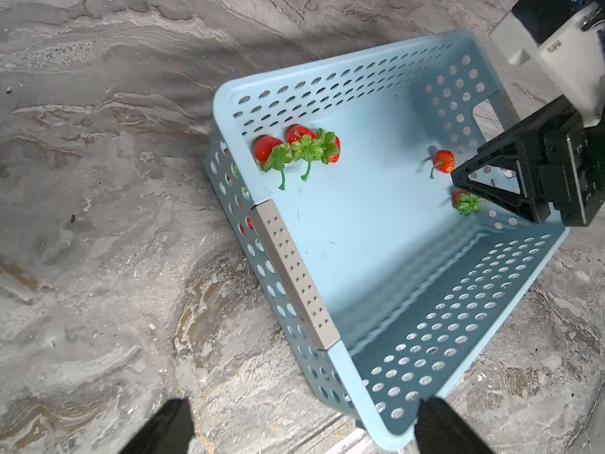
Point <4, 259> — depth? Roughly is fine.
About 20 centimetres.
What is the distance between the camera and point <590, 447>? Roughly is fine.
39 centimetres from the camera.
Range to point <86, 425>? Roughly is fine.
Estimated at 20 centimetres.
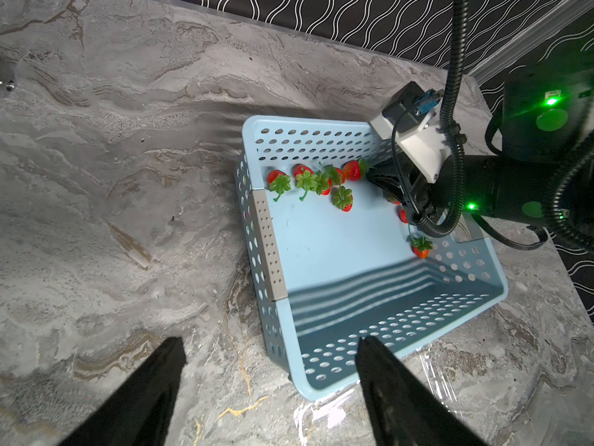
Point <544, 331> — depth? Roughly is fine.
About 50 centimetres.
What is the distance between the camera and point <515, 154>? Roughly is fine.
24 centimetres from the camera.
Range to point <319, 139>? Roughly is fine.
Estimated at 28 centimetres.
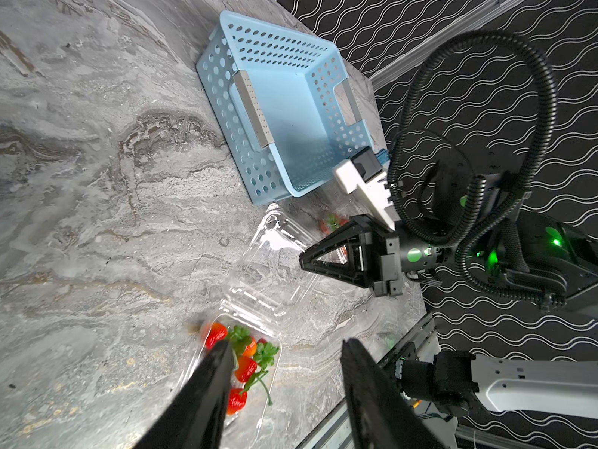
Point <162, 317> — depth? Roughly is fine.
About 24 centimetres.
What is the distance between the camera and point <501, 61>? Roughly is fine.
67 centimetres from the camera.
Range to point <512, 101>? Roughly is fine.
Estimated at 66 centimetres.
